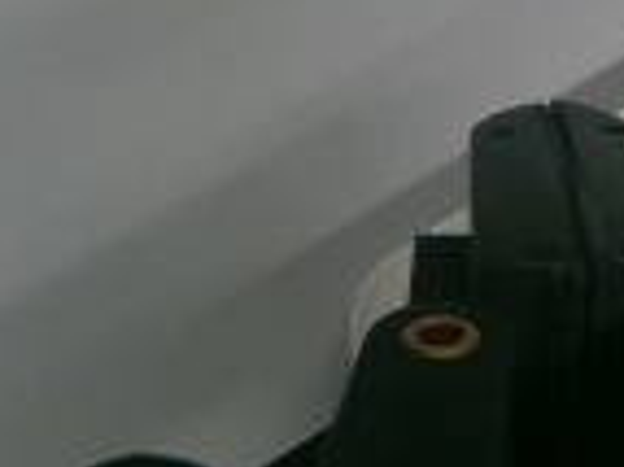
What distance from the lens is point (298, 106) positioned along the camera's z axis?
0.17 metres

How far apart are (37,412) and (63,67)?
0.188 feet

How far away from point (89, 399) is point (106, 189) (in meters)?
0.03

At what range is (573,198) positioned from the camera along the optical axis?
86mm

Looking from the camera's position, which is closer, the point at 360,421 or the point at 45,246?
the point at 360,421

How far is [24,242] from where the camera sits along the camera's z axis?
163 mm

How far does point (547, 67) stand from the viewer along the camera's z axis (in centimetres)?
17.1

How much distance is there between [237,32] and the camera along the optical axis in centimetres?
17.2

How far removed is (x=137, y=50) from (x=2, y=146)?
2.7 centimetres

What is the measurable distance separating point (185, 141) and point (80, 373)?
0.133ft

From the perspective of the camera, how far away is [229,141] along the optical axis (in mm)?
167

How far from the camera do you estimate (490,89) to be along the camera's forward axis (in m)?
0.17

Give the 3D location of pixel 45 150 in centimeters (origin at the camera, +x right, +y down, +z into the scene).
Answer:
(-4.4, -1.4, 16.7)

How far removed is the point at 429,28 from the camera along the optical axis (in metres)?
0.17

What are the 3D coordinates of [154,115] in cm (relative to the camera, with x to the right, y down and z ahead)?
(-2.6, -2.1, 16.8)

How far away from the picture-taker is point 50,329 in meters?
0.16

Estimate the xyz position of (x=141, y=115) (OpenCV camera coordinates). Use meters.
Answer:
(-0.029, -0.021, 0.168)

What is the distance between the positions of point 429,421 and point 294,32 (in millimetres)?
119

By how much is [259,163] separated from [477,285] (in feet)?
0.30
